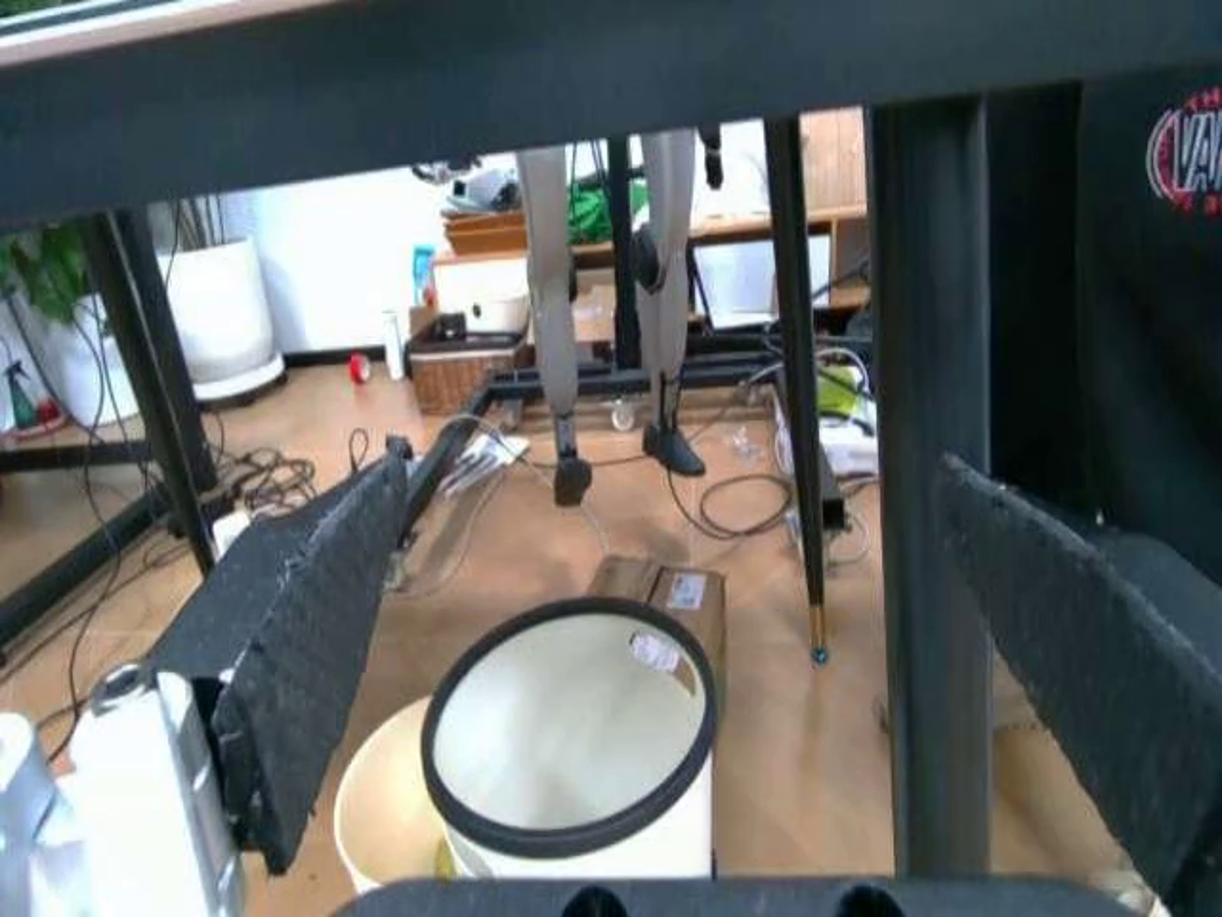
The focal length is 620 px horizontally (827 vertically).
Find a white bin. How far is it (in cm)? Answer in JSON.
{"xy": [569, 726], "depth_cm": 59.3}
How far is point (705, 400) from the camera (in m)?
2.177
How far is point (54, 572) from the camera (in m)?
1.490
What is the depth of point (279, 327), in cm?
286.2
